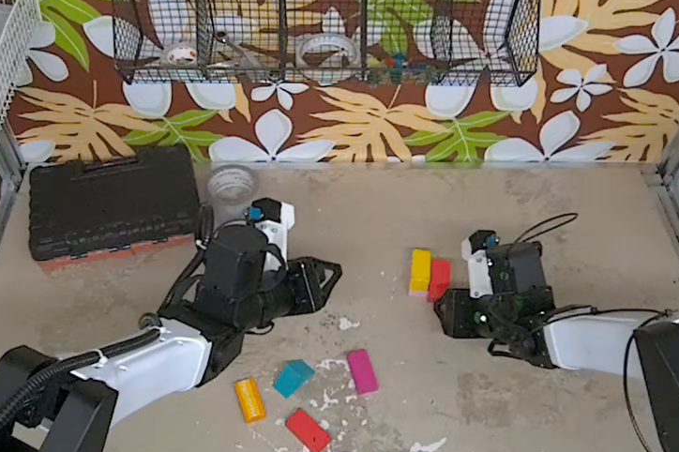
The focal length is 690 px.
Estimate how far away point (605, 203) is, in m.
1.197
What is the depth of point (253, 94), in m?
1.156
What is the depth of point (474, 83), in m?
1.118
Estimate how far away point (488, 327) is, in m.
0.888
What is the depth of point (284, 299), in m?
0.810
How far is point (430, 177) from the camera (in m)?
1.226
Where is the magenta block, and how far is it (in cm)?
(366, 382), 96.3 cm
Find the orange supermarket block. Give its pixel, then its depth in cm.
(253, 407), 92.8 cm
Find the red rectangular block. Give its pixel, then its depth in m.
(298, 423), 0.931 m
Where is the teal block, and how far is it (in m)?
(294, 373), 0.952 m
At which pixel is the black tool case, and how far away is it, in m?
(101, 205), 1.120 m
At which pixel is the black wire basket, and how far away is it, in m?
(207, 6), 0.985 m
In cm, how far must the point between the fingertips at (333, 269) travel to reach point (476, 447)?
30.2
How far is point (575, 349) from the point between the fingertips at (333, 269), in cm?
32.5
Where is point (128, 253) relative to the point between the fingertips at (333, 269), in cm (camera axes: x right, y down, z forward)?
-31.6, -1.7, 17.5
